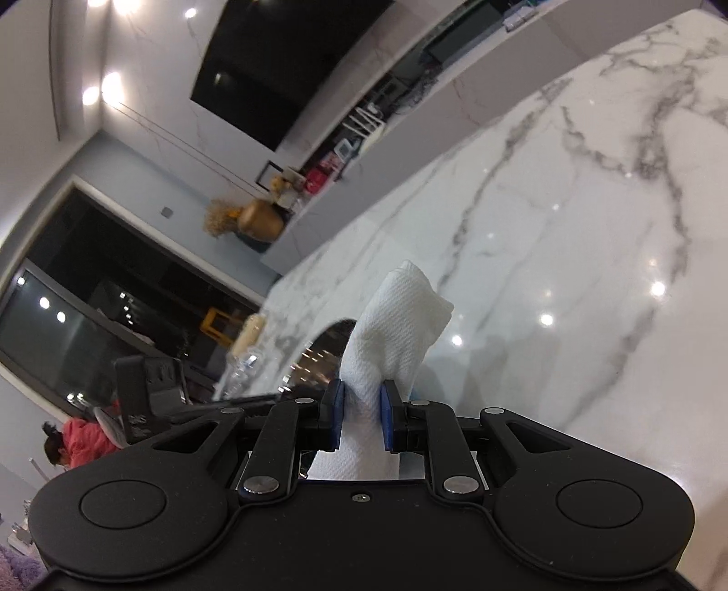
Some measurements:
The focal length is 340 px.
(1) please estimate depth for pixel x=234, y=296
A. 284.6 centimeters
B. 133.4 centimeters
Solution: A. 284.6 centimeters
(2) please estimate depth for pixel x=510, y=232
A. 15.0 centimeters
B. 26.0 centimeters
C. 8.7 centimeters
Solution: B. 26.0 centimeters
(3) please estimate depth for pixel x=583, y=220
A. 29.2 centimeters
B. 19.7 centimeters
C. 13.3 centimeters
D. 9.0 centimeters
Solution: B. 19.7 centimeters
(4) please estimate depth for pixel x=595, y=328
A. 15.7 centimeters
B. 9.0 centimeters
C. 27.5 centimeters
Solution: A. 15.7 centimeters
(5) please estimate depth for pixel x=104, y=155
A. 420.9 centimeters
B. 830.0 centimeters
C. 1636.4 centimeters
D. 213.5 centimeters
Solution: D. 213.5 centimeters
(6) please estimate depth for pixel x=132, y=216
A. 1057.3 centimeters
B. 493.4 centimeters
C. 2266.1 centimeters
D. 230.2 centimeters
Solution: D. 230.2 centimeters
